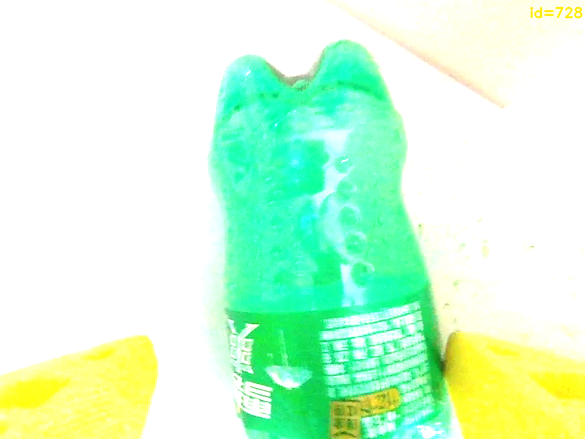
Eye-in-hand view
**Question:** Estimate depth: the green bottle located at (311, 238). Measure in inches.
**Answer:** 3.1

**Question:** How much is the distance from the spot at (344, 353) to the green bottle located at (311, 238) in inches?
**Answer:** 1.0

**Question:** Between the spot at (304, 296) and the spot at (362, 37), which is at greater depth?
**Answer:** spot at (362, 37)

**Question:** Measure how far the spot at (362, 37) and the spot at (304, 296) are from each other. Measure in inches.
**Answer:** 6.3

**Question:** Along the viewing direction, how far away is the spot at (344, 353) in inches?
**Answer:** 2.9

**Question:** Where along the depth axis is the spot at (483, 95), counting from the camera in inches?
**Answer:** 9.0

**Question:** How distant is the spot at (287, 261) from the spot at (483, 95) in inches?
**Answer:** 8.3

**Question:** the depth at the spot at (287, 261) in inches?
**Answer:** 3.1

